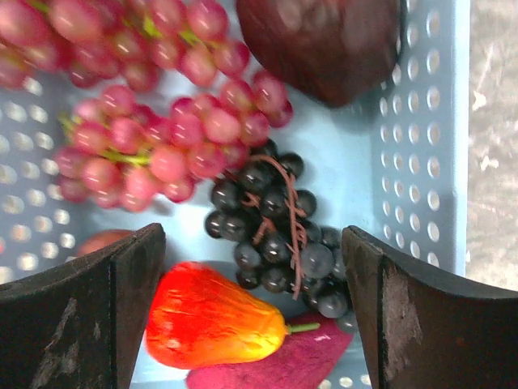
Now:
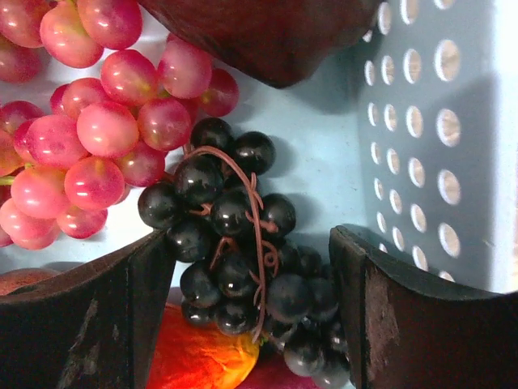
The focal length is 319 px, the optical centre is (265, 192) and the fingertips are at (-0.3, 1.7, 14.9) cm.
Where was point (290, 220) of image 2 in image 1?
[314, 208]
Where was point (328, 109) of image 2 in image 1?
[352, 131]
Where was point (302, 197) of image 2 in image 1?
[323, 196]
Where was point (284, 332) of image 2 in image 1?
[315, 285]
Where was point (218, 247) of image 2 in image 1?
[260, 229]
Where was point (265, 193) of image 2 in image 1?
[296, 191]
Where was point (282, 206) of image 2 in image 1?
[309, 198]
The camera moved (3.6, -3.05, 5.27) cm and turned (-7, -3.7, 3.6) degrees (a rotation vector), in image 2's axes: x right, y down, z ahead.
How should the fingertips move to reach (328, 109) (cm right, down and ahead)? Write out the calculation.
In image 1: (352, 131)
Lens distortion: small
Corrected for the turn = (352, 131) rotated by (7, 3.7, -3.6) degrees = (372, 81)
Disparity in x = 372 − 328 = 44 px
Pixels from centre = 372 − 265 = 107 px
Depth = (focal length × move right − pixels from centre × move ahead) ÷ disparity = (319 × 3.6 − 107 × 5.27) ÷ 44 = (1148.4 − 563.89) ÷ 44 = 584.51 ÷ 44 = 13.3 cm
Right of the camera = (x − centre x) × depth ÷ focal length = (328 − 265) × 13.3 ÷ 319 = 2.6 cm
Down from the camera = (y − centre y) × depth ÷ focal length = (109 − 192) × 13.3 ÷ 319 = -3.5 cm
Offset = (right, down, depth) − fingertips = (2.6, -3.5, 13.3) − (-0.3, 1.7, 14.9) = (2.9, -5.2, -1.6) cm
Would the fingertips close on that exact spot? no
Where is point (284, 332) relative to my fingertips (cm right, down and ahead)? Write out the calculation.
In image 1: (315, 285)
Lens distortion: small
Corrected for the turn = (315, 285) rotated by (7, 3.7, -3.6) degrees = (339, 241)
Disparity in y = 241 − 332 = -91 px
Pixels from centre = 241 − 192 = 49 px
Depth = (focal length × move down − pixels from centre × move ahead) ÷ disparity = (319 × (-3.05) − 49 × 5.27) ÷ (-91) = (-972.95 − 258.23) ÷ (-91) = -1231.18 ÷ (-91) = 13.5 cm
Right of the camera = (x − centre x) × depth ÷ focal length = (284 − 265) × 13.5 ÷ 319 = 0.8 cm
Down from the camera = (y − centre y) × depth ÷ focal length = (332 − 192) × 13.5 ÷ 319 = 5.9 cm
Offset = (right, down, depth) − fingertips = (0.8, 5.9, 13.5) − (-0.3, 1.7, 14.9) = (1.1, 4.2, -1.4) cm
Would the fingertips close on that exact spot? maybe
